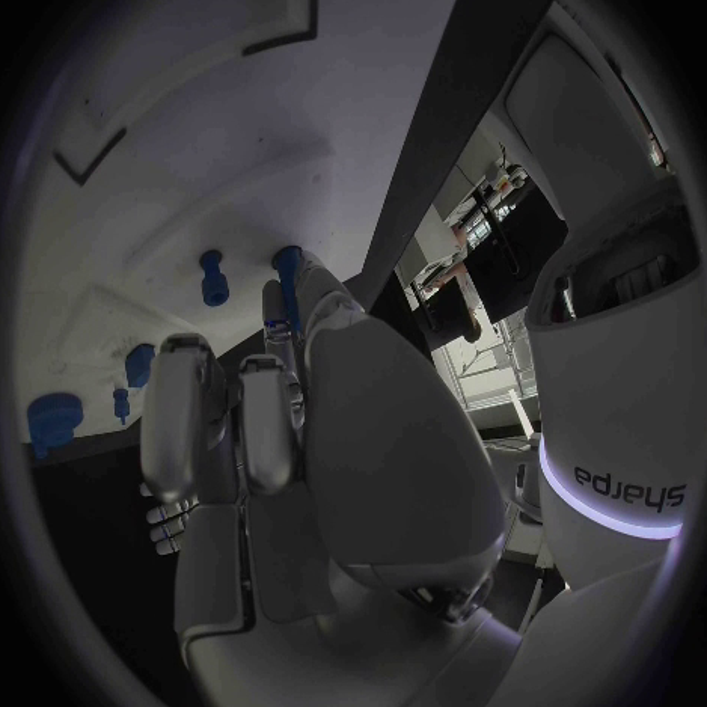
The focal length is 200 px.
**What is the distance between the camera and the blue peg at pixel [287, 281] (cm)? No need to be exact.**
Depth: 12 cm.

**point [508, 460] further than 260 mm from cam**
yep

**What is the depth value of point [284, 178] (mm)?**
The camera is 75 mm from point [284, 178].

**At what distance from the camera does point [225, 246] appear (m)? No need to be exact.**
It's roughly 0.08 m from the lens.

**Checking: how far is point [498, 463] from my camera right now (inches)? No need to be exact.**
Maybe 13 in.

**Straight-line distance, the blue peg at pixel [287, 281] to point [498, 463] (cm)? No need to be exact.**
Roughly 46 cm in a straight line.

